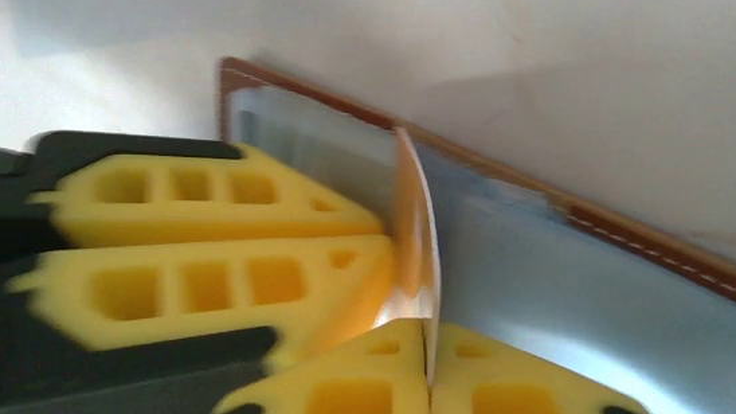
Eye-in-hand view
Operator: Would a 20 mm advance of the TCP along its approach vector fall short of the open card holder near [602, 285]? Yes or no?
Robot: No
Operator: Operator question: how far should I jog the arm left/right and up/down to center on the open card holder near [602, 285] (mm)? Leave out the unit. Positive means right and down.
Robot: +31, -8
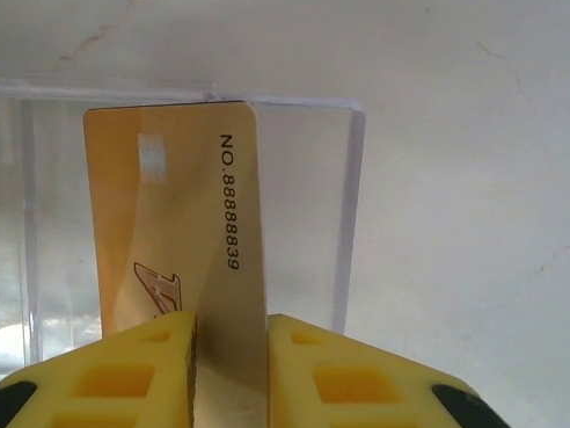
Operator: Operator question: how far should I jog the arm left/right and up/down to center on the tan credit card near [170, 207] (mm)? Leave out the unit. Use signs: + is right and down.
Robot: -13, -24
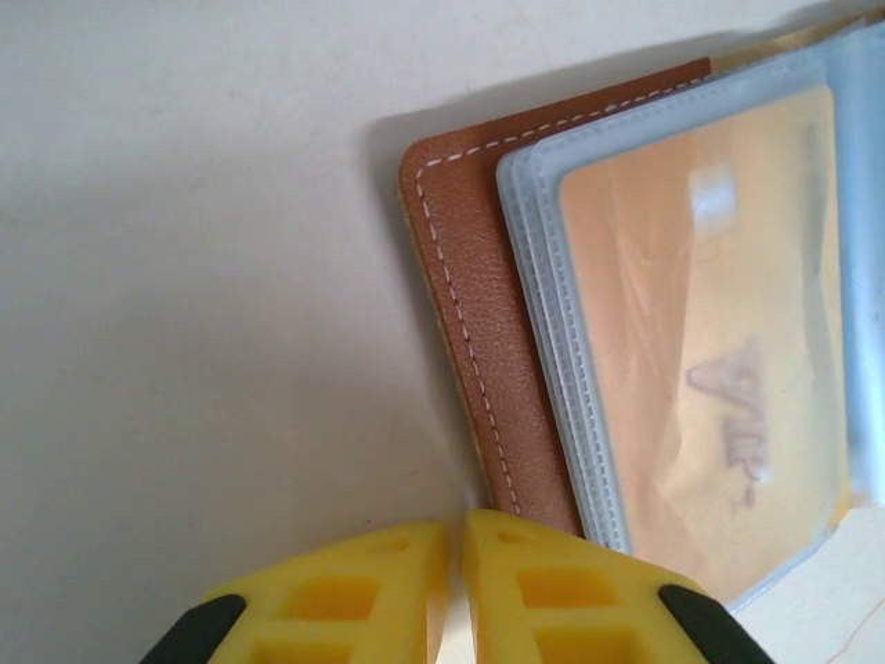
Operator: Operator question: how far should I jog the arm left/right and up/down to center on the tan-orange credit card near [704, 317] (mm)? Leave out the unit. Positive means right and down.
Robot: +43, -34
